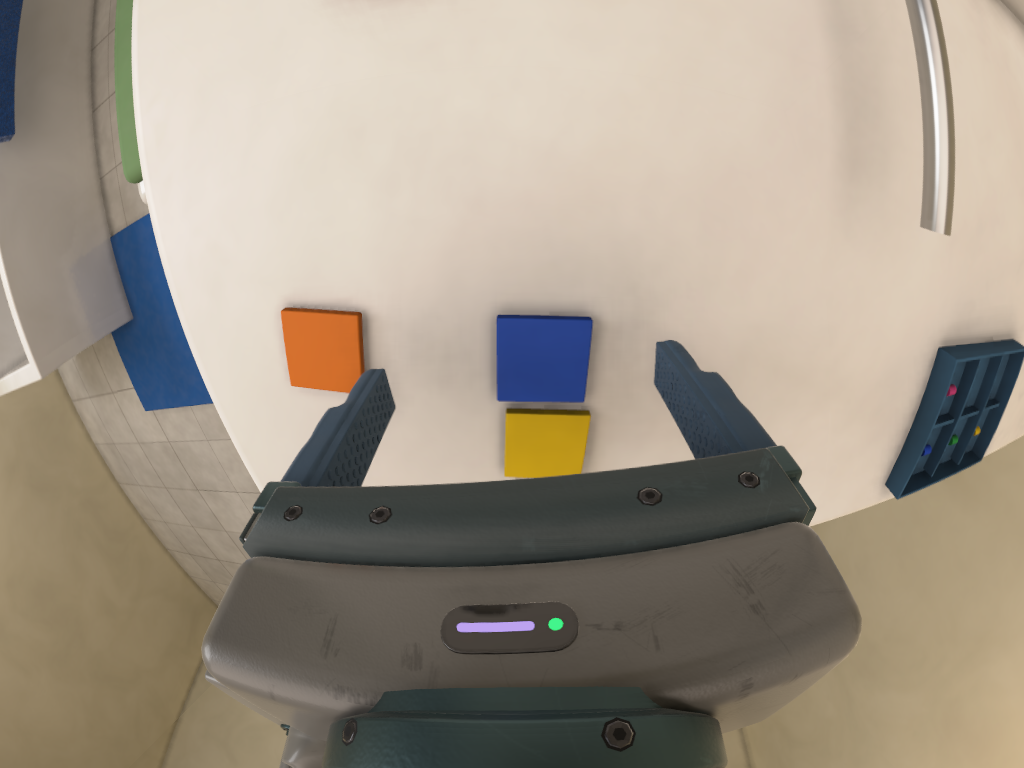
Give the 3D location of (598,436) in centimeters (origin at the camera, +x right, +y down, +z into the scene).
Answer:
(4.8, 2.9, 21.8)

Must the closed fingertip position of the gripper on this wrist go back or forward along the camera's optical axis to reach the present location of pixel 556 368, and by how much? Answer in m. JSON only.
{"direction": "forward", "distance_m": 0.028}

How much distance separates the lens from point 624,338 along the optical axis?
0.190 metres

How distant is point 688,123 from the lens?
13.9 centimetres

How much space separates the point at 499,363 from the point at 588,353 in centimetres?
4.2

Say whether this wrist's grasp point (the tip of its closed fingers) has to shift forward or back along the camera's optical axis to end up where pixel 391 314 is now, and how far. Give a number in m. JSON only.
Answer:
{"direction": "forward", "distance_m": 0.021}

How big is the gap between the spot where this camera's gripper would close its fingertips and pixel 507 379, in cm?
3.2

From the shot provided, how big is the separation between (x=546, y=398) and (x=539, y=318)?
4.2 centimetres

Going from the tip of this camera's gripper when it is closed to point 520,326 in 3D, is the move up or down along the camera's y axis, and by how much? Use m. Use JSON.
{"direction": "up", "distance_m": 0.022}

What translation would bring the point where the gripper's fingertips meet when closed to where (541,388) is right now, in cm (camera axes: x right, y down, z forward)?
(1.1, 0.6, 3.3)

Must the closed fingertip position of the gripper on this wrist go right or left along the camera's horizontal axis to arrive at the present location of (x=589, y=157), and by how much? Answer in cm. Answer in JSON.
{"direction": "right", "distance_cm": 2.9}

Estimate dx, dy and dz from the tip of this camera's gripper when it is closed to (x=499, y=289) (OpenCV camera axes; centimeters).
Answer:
(-0.9, -3.9, 1.5)

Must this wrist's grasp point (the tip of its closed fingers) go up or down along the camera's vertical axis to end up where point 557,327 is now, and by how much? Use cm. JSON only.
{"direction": "up", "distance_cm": 2.2}

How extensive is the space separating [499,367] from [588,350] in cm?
4.3

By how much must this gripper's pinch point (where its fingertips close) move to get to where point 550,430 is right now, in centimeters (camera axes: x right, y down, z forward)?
(1.6, 2.8, 4.6)

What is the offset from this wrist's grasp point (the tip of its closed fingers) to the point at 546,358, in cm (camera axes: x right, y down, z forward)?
(1.3, -0.8, 2.5)

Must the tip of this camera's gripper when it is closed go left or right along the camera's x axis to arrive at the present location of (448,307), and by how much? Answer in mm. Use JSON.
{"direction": "left", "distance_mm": 33}

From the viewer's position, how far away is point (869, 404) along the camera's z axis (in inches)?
8.17

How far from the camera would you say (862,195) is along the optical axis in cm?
14.3

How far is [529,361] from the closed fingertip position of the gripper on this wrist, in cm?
2.8
